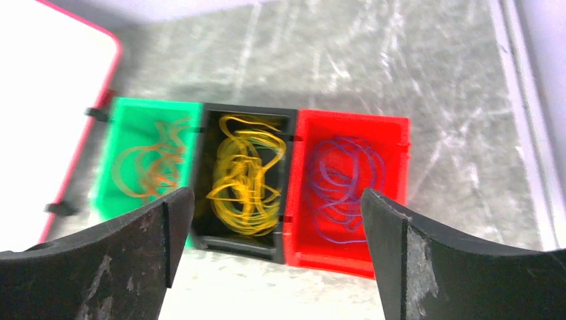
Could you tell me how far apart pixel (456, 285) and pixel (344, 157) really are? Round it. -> 32 cm
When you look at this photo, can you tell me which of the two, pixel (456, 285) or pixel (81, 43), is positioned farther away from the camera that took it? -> pixel (81, 43)
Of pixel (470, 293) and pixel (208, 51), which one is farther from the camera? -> pixel (208, 51)
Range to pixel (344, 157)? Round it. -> 38 cm
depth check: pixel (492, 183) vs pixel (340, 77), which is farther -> pixel (340, 77)
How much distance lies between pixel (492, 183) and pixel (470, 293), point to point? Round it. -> 36 cm
